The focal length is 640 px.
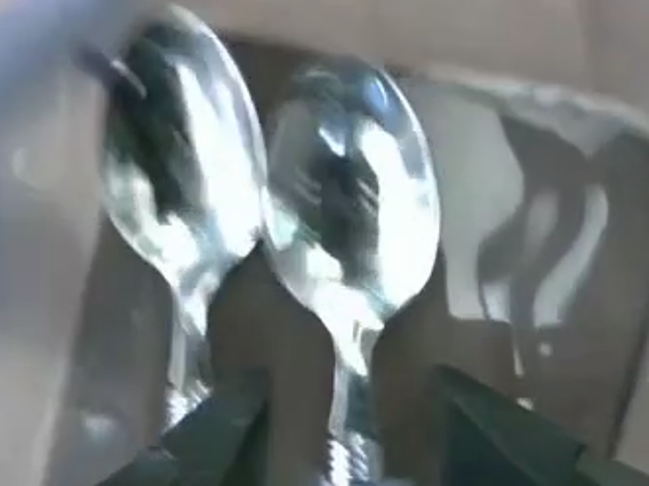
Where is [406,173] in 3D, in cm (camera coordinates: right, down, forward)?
(1.4, -1.2, 11.1)

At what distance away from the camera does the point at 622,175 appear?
0.129 m

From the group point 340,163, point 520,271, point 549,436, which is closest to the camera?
point 549,436

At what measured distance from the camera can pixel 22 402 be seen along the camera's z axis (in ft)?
0.455

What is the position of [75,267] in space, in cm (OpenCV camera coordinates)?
(-5.5, 0.5, 13.7)

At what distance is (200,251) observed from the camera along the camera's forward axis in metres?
0.115

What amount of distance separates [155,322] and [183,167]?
0.126 ft

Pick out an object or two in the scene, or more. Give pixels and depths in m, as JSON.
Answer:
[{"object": "shiny silver lilac-handled spoon", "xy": [349, 243], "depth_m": 0.109}]

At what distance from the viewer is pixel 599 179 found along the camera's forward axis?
12.9cm

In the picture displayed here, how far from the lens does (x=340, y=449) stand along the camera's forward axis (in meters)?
0.111

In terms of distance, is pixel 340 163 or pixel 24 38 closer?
pixel 340 163

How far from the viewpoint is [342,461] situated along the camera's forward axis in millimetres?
111

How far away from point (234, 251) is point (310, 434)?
0.038 metres

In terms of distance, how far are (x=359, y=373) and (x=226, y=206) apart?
0.124 ft

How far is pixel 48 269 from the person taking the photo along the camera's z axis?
138 mm

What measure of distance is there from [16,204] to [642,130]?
0.132 meters

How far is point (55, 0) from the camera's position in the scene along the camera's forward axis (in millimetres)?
137

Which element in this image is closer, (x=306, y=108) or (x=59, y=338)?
(x=306, y=108)
